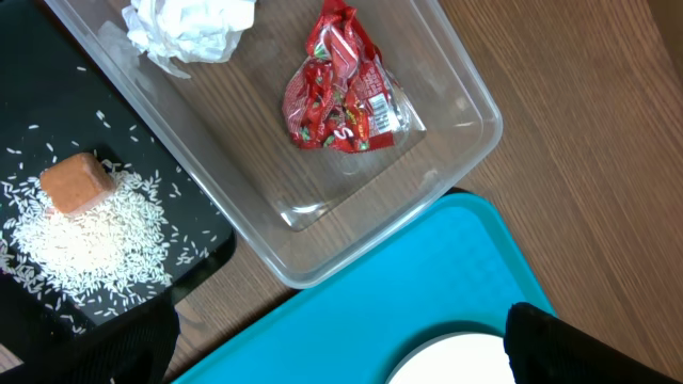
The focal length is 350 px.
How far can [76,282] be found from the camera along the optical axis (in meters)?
0.29

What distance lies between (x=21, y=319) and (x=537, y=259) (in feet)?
1.58

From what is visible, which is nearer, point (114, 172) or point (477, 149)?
point (477, 149)

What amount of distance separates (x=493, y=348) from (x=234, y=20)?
38.2 centimetres

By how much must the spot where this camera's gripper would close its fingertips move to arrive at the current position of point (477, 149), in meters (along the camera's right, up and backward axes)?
(0.093, 0.063, -0.141)

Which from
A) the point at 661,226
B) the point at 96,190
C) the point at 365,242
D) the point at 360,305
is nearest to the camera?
the point at 365,242

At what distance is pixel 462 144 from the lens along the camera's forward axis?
255mm

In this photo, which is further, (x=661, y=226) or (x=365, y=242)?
(x=661, y=226)

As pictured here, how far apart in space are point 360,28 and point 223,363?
0.32 m

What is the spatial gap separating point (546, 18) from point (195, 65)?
332 millimetres

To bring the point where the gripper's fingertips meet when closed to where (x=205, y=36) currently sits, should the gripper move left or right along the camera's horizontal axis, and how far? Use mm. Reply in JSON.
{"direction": "left", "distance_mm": 90}

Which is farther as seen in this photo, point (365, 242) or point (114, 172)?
point (114, 172)

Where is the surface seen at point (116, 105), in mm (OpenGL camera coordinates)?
(-184, 72, -279)

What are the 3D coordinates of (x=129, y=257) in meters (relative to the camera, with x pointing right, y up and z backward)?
(-0.184, -0.055, -0.297)

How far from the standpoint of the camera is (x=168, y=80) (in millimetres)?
283

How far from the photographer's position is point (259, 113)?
0.30 metres

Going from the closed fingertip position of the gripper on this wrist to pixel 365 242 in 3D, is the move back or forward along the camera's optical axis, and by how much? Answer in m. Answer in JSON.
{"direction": "forward", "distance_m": 0.140}

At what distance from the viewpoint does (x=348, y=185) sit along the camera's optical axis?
324mm

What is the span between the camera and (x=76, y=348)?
0.06 meters

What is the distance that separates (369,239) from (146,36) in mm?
202

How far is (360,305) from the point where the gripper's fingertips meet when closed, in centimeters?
25.5

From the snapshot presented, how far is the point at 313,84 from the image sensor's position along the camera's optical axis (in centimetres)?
28.9

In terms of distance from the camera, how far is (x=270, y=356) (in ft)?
1.08

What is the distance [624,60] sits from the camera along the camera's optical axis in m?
0.35

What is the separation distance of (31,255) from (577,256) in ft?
1.73

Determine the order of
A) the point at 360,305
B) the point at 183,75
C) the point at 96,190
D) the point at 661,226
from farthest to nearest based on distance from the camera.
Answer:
the point at 661,226 → the point at 360,305 → the point at 183,75 → the point at 96,190

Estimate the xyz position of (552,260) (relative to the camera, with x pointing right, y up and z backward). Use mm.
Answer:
(227, -73, -373)
